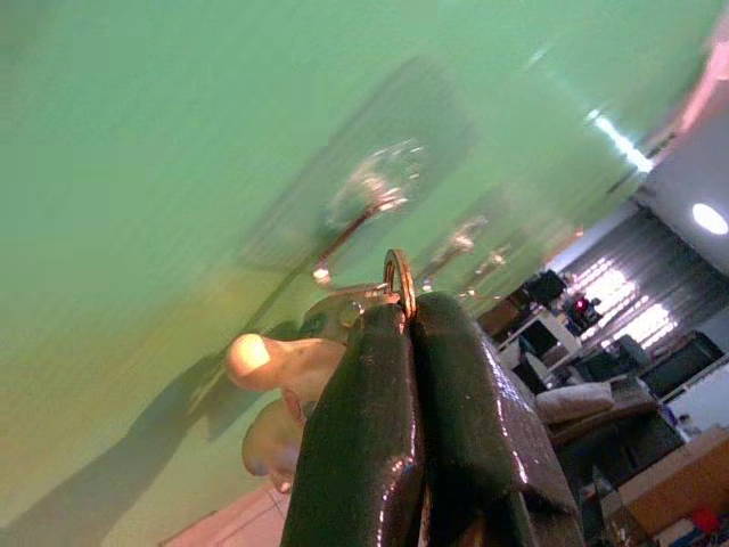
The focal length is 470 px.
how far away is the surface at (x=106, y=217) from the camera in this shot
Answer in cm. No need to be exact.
~7 centimetres
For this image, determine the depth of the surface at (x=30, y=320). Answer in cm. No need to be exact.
~8 centimetres
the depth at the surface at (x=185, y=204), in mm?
~80 millimetres
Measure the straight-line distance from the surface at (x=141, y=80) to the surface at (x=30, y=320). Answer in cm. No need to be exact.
~5 centimetres
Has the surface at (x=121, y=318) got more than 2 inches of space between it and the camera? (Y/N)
Y
